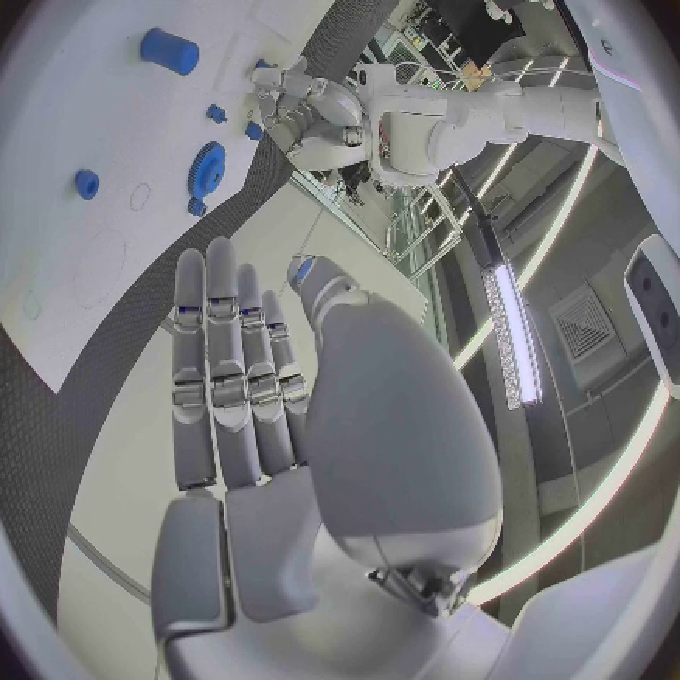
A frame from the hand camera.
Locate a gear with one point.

204,168

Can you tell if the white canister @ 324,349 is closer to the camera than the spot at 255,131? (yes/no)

I don't see any white canister in this image.

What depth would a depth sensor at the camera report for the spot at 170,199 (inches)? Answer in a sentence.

I'd say 6.6 inches.

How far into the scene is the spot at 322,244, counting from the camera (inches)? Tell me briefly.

About 51.2 inches from the camera.

